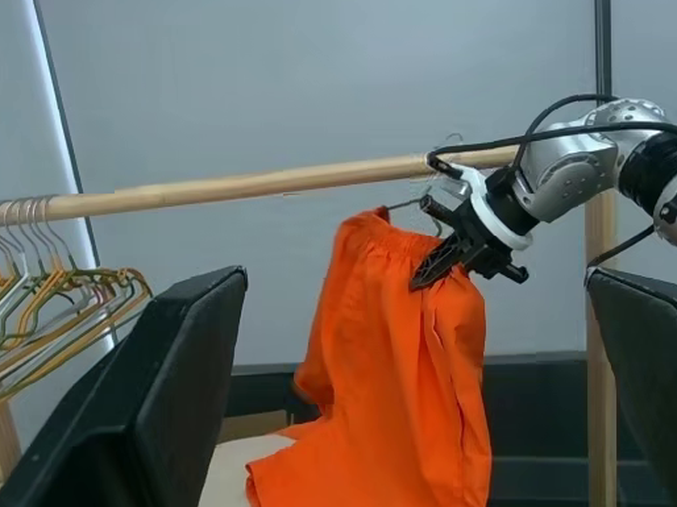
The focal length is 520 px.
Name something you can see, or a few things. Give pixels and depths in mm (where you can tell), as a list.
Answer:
- thin dark wire (407, 204)
- wooden rail (249, 185): 648 mm

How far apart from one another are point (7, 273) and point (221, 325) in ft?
2.100

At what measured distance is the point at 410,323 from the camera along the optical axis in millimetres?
477

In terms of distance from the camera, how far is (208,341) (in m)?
0.083

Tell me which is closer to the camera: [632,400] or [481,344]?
[632,400]

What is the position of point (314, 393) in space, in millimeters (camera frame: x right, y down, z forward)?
(-31, 172, 641)

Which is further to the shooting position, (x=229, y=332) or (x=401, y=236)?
(x=401, y=236)

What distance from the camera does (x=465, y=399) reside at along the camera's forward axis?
17.28 inches

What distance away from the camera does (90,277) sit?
0.686m

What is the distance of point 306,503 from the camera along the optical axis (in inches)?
19.83

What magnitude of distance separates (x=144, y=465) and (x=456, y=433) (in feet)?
1.400

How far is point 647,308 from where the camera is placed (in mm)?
83

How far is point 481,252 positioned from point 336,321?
19.2 centimetres

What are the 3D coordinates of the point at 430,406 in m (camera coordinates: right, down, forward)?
(0.082, 0.138, 0.464)

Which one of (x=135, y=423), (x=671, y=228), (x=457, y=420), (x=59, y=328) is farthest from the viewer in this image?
(x=59, y=328)

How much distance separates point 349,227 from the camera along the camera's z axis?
58.3 centimetres

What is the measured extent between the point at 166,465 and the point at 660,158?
0.380 metres

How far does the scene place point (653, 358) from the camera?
8.0 centimetres
